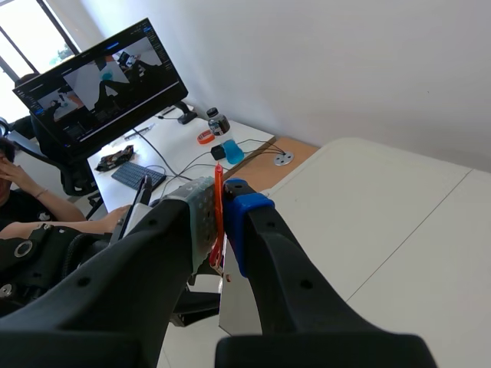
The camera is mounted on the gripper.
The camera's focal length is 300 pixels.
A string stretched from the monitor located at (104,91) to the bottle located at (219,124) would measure 2.0 feet.
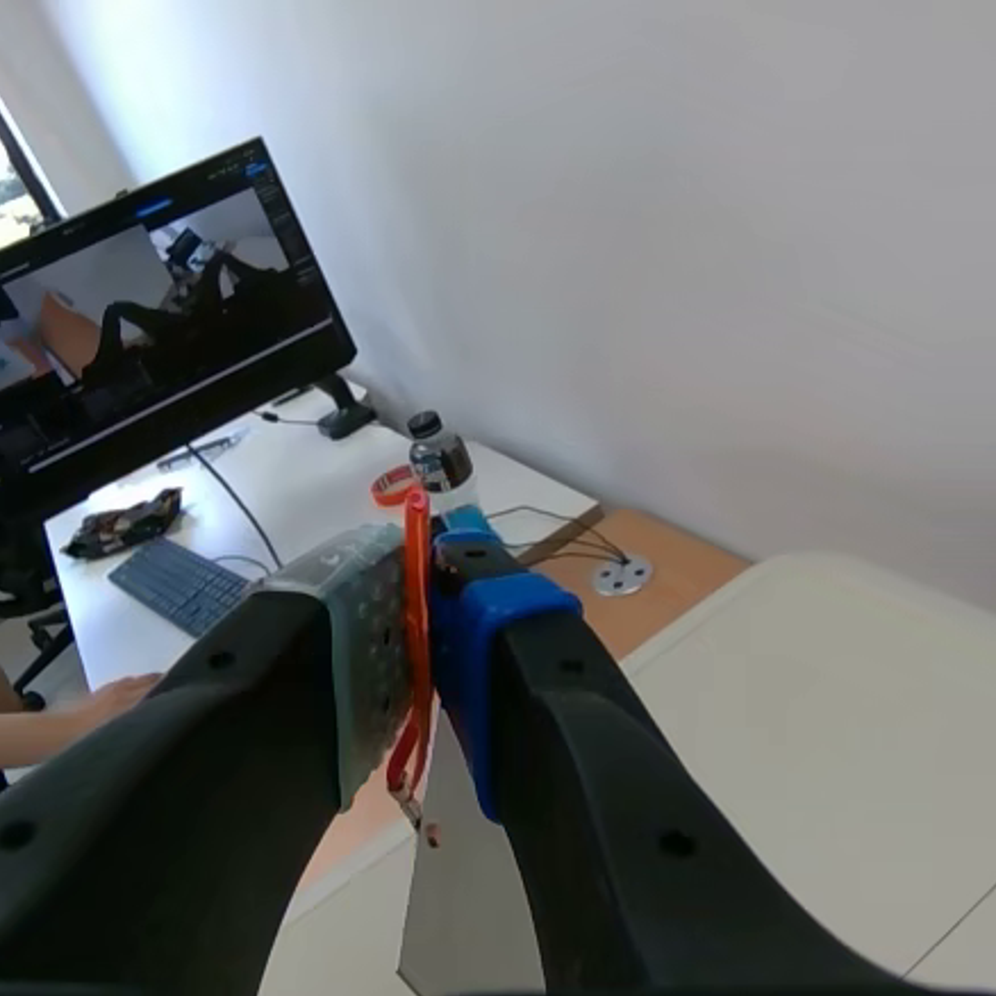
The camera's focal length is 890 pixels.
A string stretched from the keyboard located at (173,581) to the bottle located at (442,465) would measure 1.9 feet.
